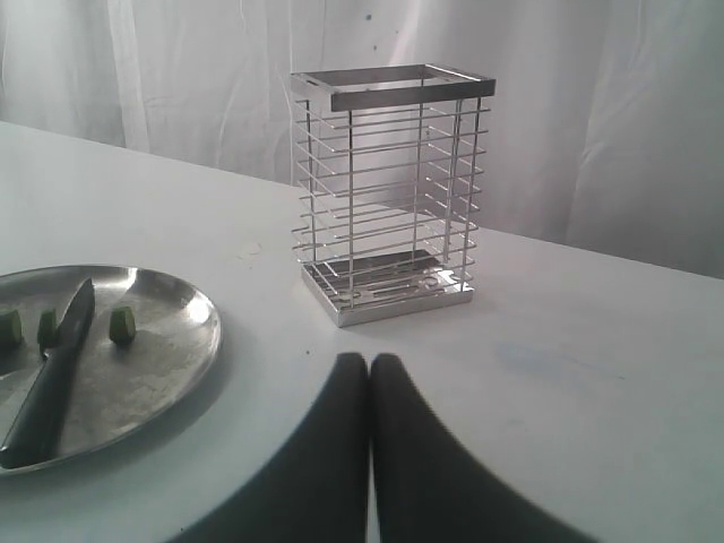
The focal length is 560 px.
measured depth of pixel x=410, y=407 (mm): 87
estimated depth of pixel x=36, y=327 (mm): 471
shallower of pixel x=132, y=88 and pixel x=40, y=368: pixel x=40, y=368
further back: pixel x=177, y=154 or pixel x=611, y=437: pixel x=177, y=154
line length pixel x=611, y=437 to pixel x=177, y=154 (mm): 889
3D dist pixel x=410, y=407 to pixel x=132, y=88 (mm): 1084
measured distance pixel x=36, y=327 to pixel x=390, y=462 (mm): 482
